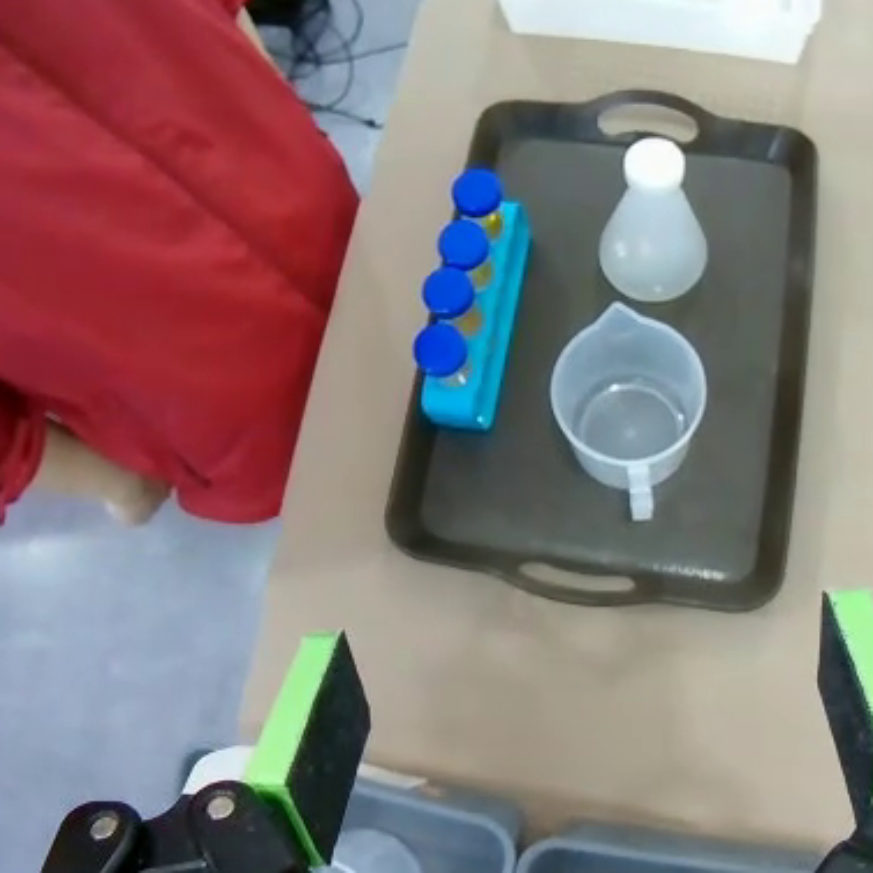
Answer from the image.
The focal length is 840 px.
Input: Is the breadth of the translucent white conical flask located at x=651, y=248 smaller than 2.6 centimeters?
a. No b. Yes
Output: a. No
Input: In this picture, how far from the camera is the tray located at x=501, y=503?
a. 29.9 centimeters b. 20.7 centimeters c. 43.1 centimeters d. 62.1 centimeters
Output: d. 62.1 centimeters
